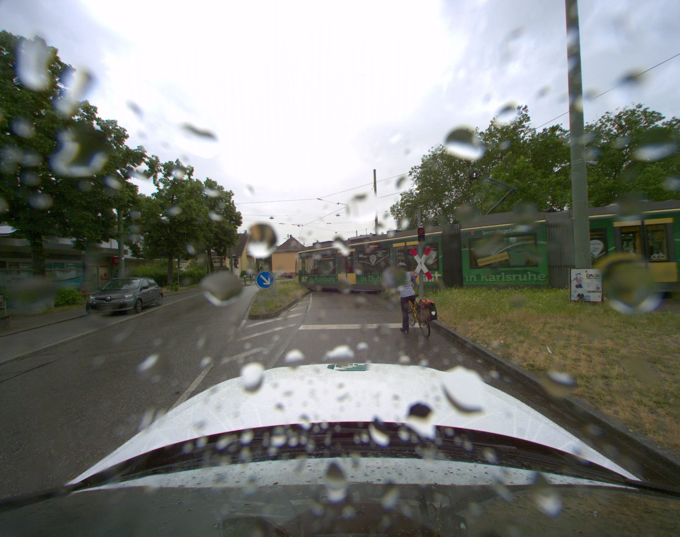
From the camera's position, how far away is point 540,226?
961cm

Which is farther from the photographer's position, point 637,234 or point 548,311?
point 637,234

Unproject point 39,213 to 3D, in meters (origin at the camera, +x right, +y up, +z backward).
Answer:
(-15.05, 2.61, -12.55)

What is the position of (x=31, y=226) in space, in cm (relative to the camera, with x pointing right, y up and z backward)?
(-1521, 196, -1234)

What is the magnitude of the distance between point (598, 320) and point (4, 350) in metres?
13.4

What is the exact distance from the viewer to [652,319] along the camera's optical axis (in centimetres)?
541

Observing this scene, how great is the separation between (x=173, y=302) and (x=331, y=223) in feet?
47.3

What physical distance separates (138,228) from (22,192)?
32.9 feet

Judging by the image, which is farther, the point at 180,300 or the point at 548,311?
the point at 180,300

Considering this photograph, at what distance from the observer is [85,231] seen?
13.6m

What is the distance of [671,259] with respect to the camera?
332 inches

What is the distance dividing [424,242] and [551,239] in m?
4.69

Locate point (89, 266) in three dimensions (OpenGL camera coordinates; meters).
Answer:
(-21.18, 0.09, -21.14)

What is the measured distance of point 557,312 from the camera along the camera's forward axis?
20.4ft

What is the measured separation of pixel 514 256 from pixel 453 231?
251 centimetres

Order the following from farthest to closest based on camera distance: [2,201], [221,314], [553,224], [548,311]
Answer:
[2,201]
[553,224]
[221,314]
[548,311]

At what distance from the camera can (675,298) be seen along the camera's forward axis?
8.04m

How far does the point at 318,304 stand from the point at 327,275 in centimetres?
619

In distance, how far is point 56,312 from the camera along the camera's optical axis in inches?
448

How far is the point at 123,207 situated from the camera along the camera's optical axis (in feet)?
53.2

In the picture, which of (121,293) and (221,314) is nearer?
(221,314)

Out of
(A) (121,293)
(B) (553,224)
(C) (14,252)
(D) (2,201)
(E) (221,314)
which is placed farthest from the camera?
(C) (14,252)

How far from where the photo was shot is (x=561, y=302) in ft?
20.9
